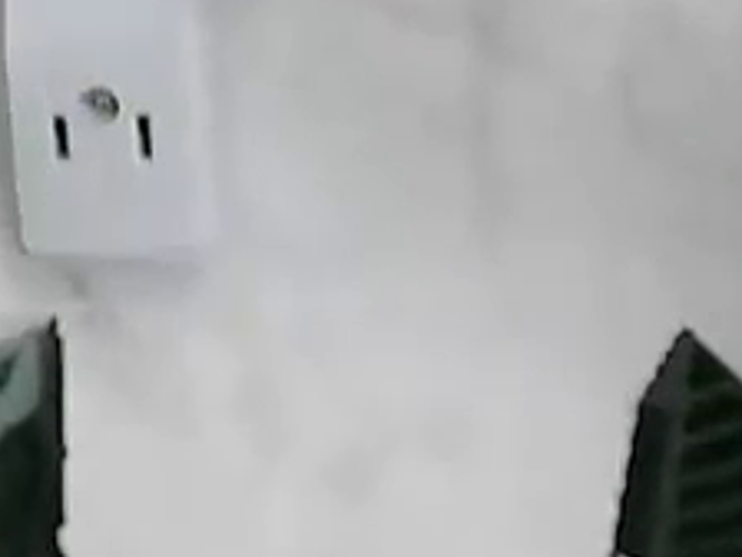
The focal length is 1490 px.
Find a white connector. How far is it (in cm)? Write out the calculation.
Pixel: (104, 24)
Edge pixels: (7, 76), (202, 62)
Span in the image = √((202 − 7)² + (76 − 62)²) = 196 px
Actual span ≈ 2.9 cm
Depth = focal length × actual span / span in the image = 1490 × 2.9 / 196 = 22.0 cm
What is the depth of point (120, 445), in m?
0.25
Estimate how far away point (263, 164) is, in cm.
23.3
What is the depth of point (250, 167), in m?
0.23
